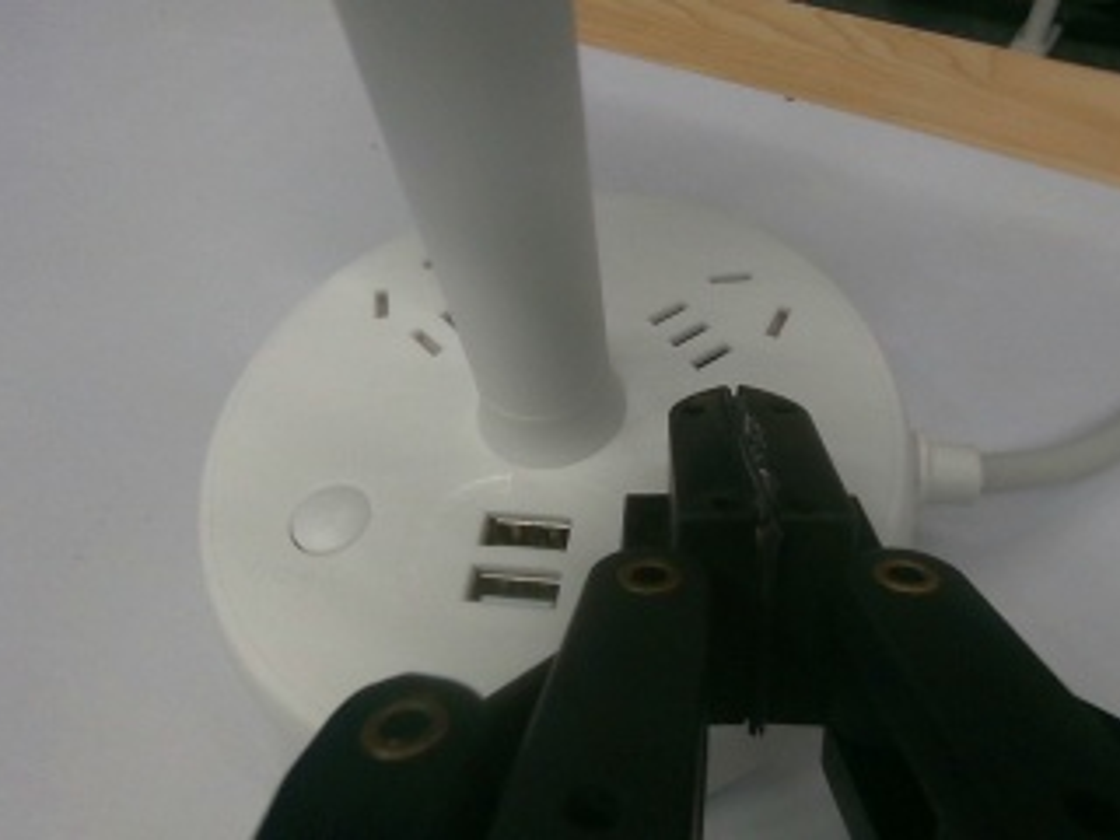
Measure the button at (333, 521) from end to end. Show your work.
Actual size ≈ 1.2 cm
Opposite edges: (292, 521), (369, 521)
Apparent size = 369 - 292 = 77 px
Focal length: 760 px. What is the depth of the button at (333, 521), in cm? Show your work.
Depth = focal length * actual size / apparent size = 760 * 1.2 / 77 = 11.8 cm
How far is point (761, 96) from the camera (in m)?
0.231
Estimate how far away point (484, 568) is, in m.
0.109
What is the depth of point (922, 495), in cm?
12.6
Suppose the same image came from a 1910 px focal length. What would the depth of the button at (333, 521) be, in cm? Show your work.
Depth = focal length * actual size / apparent size = 1910 * 1.2 / 77 = 29.8 cm
